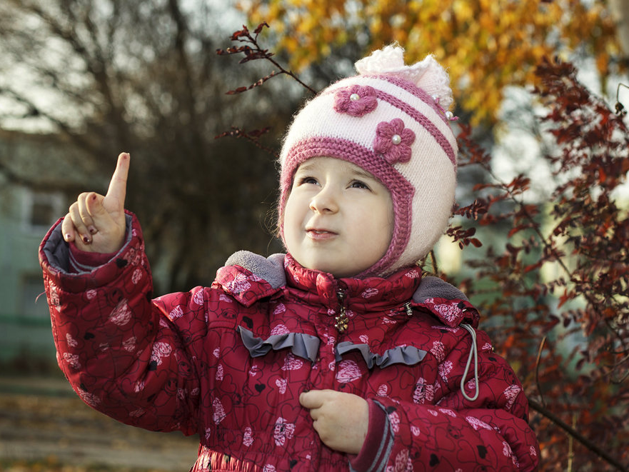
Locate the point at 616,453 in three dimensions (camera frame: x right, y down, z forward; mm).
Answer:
(1203, 867, 2891)

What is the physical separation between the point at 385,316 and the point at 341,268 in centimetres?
18

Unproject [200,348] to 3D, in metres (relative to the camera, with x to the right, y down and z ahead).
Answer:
(-0.31, 0.30, 1.94)

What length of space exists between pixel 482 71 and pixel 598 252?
15.8ft

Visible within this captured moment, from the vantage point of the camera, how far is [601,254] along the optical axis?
2602 mm

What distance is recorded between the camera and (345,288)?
1.98 m

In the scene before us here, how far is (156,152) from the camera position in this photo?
11.2 m

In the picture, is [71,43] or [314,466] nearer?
[314,466]

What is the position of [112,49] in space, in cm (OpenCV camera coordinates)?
(-313, -289, 1116)

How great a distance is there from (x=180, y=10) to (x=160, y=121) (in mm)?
1812

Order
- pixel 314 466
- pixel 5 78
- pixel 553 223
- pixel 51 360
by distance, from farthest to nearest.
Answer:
1. pixel 51 360
2. pixel 5 78
3. pixel 553 223
4. pixel 314 466

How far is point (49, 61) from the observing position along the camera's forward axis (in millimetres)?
11046

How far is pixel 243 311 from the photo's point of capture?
2.00 metres

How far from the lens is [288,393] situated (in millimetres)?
1862

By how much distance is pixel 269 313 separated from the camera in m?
2.05

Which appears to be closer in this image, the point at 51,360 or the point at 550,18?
the point at 550,18

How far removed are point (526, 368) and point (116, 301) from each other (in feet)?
6.39

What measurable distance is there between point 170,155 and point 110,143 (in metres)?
1.00

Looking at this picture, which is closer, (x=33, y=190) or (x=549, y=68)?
(x=549, y=68)

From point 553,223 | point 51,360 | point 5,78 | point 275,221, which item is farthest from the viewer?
point 51,360

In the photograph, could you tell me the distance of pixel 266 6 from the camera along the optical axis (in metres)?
9.54

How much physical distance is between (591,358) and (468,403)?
3.43 ft

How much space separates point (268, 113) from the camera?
1114cm
